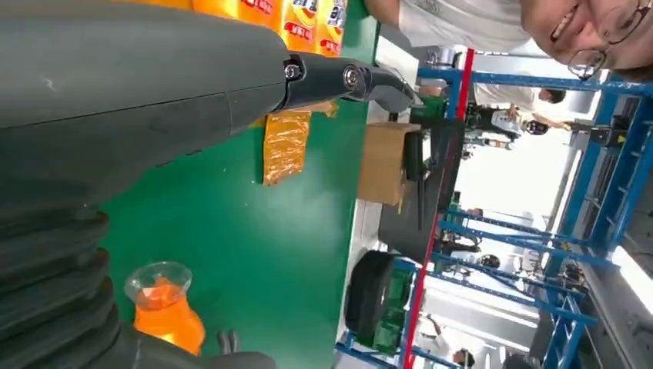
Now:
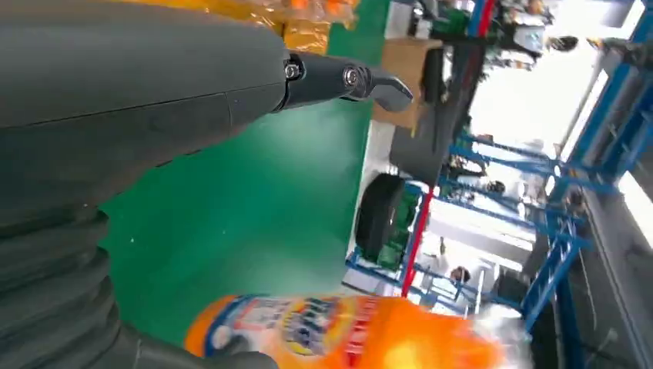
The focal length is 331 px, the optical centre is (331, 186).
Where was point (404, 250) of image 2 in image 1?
[401, 331]
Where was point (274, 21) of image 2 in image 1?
hidden
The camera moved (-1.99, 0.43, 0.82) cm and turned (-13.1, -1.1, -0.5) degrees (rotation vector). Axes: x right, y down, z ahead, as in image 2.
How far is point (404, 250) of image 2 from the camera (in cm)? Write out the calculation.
Match in image 1: (401, 331)
Lens distortion: small
With the camera's turn undone = (401, 331) rotated by (13.1, 1.1, 0.5) degrees = (402, 249)
Disparity in x = 402 − 404 = -2 px, too small to triangulate
Depth ≈ 319.5 cm
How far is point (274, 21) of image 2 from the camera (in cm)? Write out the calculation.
Match in image 1: hidden, so can't triangulate
Depth ≈ 45.6 cm
